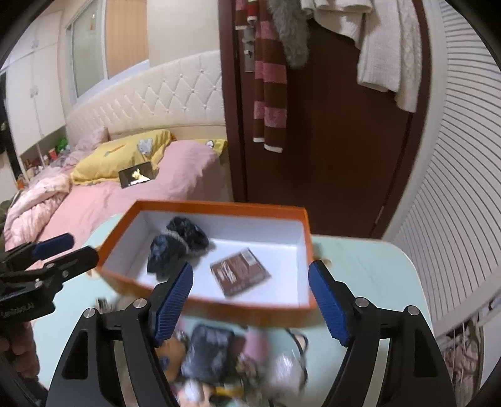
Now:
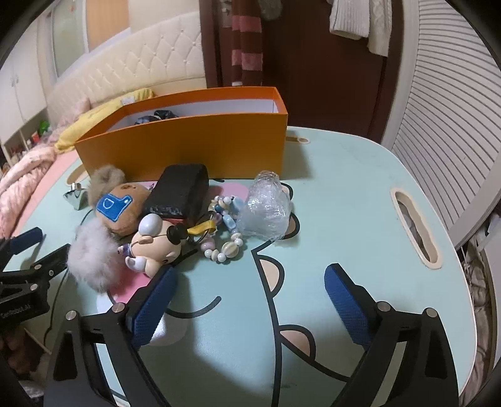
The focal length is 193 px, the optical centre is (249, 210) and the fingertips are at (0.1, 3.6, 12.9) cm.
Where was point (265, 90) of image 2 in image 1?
[293, 211]
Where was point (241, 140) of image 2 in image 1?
[268, 312]
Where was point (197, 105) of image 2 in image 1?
[219, 218]
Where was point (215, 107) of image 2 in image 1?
[238, 223]
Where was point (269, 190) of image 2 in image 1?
[287, 368]
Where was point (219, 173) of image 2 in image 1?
[243, 318]
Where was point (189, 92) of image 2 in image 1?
[211, 205]
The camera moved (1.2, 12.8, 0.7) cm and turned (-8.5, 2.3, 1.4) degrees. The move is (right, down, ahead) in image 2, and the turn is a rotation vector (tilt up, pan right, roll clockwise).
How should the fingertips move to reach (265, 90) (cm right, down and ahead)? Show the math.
In image 1: (293, 211)
Lens distortion: too large to triangulate
Depth ≈ 22.5 cm
Right of the camera ≈ 2.1 cm
Down from the camera ≈ -16.2 cm
Offset = (right, down, depth) - fingertips = (2.1, -16.2, 22.5) - (0.1, 3.6, 12.9) = (2.0, -19.8, 9.6) cm
Between the fingers? no
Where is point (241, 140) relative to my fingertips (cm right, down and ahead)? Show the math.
In image 1: (268, 312)
Lens distortion: too large to triangulate
Depth ≈ 15.6 cm
Right of the camera ≈ -0.7 cm
Down from the camera ≈ -5.9 cm
Offset = (right, down, depth) - fingertips = (-0.7, -5.9, 15.6) - (0.1, 3.6, 12.9) = (-0.8, -9.5, 2.7) cm
Between the fingers? no
